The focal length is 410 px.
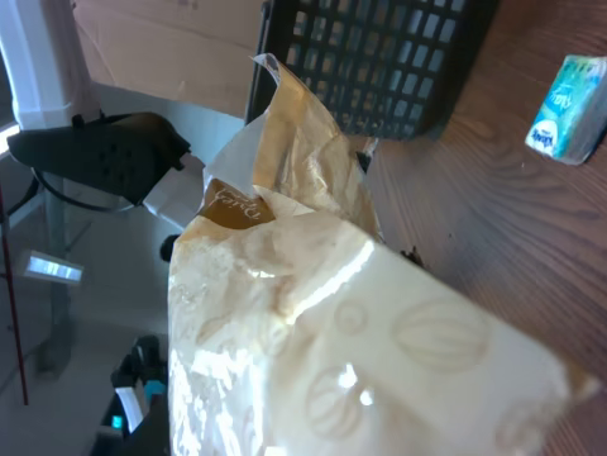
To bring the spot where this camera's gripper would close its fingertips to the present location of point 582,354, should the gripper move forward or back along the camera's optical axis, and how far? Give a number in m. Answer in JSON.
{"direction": "forward", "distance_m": 0.190}

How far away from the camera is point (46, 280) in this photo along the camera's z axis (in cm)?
330.5

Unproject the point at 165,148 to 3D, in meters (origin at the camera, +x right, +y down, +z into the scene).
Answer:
(-0.126, -0.072, 0.367)

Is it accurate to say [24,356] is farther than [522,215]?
Yes

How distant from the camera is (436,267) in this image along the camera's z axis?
1.713 feet

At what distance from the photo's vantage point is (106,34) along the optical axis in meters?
0.833

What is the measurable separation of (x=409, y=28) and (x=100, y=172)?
0.398 m

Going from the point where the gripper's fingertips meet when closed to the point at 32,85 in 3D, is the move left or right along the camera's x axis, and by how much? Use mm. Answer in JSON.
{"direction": "left", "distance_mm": 228}

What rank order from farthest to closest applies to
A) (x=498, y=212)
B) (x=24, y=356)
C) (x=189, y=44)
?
(x=24, y=356)
(x=189, y=44)
(x=498, y=212)

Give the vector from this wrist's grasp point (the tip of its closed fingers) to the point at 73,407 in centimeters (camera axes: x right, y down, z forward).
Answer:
(-193.3, 147.6, 327.6)

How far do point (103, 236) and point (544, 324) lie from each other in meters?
3.531

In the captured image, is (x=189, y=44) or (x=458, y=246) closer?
(x=458, y=246)

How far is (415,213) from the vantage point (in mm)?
632

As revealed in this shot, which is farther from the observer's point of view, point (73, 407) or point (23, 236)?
point (73, 407)

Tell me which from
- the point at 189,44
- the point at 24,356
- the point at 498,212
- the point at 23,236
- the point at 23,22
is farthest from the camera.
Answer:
the point at 24,356

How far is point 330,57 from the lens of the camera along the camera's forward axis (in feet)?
1.714

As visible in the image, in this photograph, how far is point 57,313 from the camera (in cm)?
354.0

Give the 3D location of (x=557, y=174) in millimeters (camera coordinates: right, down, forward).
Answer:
(212, -45, 348)

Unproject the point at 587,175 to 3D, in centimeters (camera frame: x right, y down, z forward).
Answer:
(21.5, -4.0, 31.6)

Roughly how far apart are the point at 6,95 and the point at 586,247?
2.962 metres

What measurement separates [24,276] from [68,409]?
1.215m

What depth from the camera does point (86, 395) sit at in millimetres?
3446

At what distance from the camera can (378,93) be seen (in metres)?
0.554

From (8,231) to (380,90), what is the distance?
2.876 metres

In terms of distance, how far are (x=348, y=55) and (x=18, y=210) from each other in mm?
2898

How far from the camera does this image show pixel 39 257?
296.1cm

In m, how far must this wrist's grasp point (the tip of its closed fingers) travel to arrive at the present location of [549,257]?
0.314
